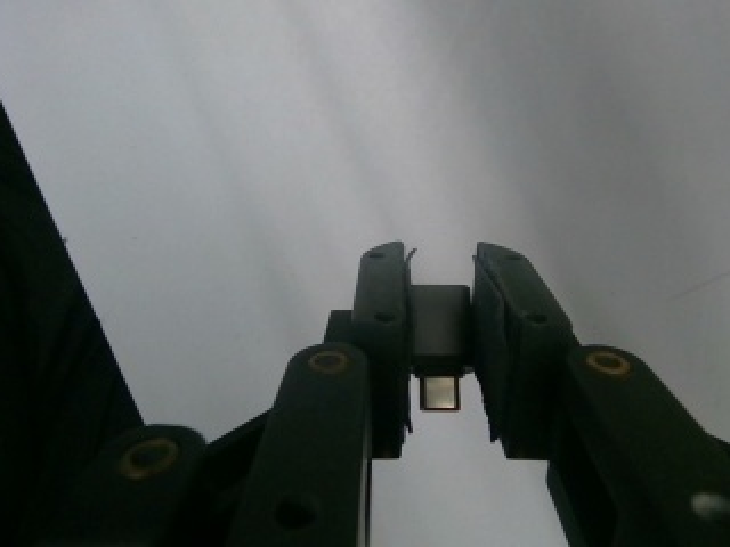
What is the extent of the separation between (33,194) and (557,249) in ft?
0.978

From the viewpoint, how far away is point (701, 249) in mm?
178

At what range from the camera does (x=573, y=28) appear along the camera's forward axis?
0.604ft

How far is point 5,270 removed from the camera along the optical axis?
0.297m

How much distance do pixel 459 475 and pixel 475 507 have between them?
14 mm

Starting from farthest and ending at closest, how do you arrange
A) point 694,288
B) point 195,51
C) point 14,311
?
point 14,311 > point 195,51 > point 694,288

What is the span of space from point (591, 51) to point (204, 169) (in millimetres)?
159

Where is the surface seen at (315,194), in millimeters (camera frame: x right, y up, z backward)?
(-19, 31, -199)

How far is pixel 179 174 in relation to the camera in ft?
0.679

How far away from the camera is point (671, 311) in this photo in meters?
0.180

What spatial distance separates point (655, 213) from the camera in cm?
18.0

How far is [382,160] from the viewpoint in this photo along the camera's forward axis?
0.642 ft

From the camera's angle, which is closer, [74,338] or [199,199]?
[199,199]

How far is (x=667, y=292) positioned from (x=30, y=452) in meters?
0.337

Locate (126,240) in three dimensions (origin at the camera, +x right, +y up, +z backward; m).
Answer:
(-0.097, 0.014, -0.210)

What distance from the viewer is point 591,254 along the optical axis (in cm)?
18.4

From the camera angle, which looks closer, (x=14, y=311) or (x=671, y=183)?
(x=671, y=183)

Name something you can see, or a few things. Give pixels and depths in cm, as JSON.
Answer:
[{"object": "white worktop", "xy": [263, 137], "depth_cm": 20.2}, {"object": "small dark connector plug", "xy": [439, 343], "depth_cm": 8.9}]
